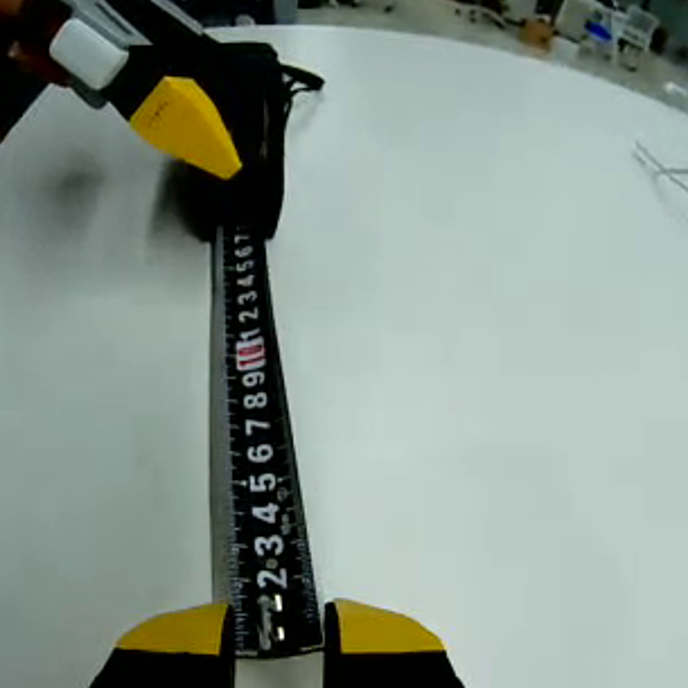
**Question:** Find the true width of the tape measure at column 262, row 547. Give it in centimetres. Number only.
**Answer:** 2.8

